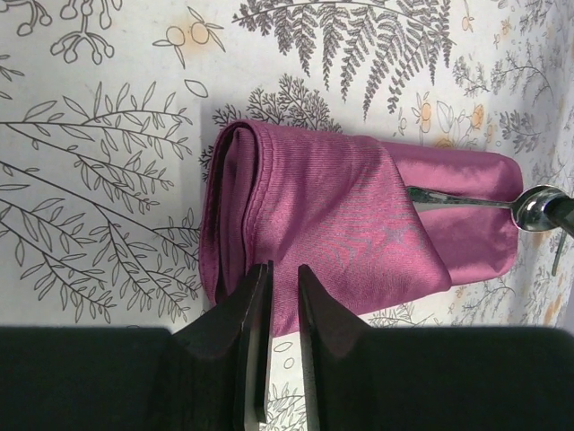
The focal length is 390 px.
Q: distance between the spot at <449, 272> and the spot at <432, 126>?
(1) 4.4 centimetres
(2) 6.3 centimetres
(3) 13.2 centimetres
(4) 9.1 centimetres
(4)
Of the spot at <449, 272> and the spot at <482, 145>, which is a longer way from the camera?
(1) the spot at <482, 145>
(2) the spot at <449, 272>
(1)
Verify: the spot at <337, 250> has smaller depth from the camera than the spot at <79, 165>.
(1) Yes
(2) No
(2)
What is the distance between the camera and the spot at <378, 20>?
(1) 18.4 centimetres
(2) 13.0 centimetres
(1)
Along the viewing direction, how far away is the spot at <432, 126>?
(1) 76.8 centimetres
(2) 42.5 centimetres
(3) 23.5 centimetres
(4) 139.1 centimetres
(3)
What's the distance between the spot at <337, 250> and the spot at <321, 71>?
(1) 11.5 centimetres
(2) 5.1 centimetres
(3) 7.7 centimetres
(3)
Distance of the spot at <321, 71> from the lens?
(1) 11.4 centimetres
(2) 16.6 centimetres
(2)
